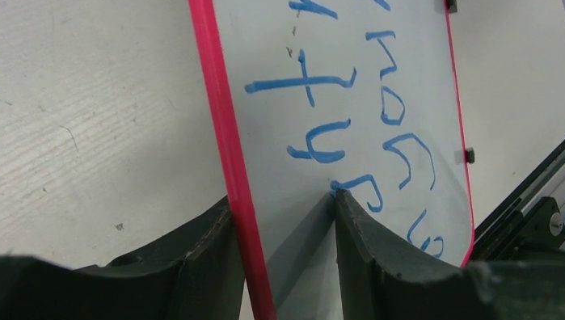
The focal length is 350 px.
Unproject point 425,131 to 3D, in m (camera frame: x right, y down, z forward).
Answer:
(0.091, -0.018, 0.217)

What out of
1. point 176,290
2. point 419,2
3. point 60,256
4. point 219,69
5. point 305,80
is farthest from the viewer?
point 60,256

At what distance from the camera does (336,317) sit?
15.2cm

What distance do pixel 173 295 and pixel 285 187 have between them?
0.07 metres

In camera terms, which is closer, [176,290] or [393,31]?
[176,290]

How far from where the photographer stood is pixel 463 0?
0.36m

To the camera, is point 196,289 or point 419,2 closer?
point 196,289

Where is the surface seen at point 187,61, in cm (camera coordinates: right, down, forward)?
(-7.1, -7.4, 26.5)

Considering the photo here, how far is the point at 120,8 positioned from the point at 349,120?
0.619 feet

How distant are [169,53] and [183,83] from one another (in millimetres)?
23

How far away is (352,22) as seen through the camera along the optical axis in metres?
0.17

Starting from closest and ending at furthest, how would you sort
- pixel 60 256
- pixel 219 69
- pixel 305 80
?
1. pixel 219 69
2. pixel 305 80
3. pixel 60 256

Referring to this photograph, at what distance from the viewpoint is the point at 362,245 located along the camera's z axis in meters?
0.08

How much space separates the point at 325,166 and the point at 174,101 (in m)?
0.16

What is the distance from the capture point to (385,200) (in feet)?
0.59

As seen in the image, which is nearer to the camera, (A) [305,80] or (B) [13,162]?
(A) [305,80]

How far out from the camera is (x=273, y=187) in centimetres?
12.7

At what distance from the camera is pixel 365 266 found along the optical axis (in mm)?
71

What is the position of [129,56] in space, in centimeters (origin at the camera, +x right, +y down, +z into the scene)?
(-10.7, -7.3, 25.1)

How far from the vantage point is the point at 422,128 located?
214mm

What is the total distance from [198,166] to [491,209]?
0.34 metres

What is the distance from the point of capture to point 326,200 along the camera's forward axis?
0.15 metres

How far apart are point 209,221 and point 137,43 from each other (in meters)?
0.20
